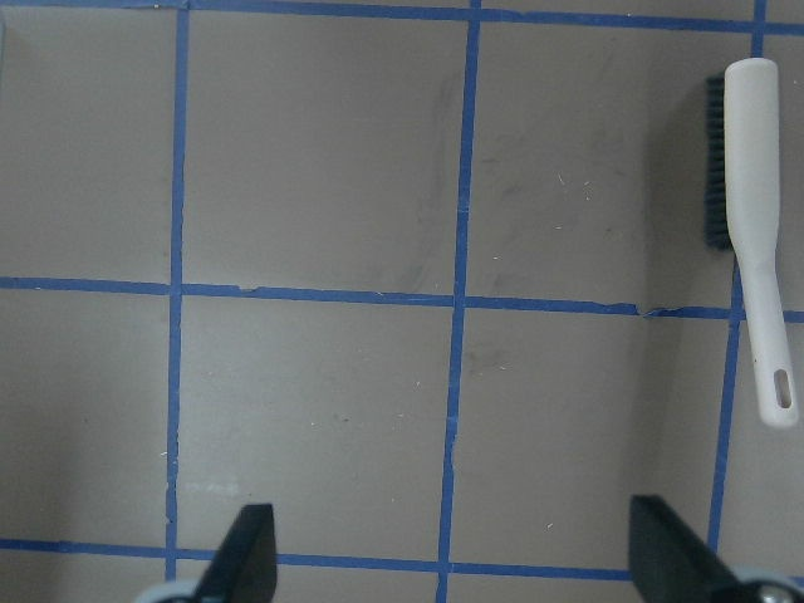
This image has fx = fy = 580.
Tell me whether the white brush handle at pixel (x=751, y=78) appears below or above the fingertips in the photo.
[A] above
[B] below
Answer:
A
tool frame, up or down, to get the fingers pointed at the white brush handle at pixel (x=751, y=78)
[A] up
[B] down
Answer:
A
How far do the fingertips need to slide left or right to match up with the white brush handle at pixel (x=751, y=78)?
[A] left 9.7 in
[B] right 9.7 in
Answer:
B
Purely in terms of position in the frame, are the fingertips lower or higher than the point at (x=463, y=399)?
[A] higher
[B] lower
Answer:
B
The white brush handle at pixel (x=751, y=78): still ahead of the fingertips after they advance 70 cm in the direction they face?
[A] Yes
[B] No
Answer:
B
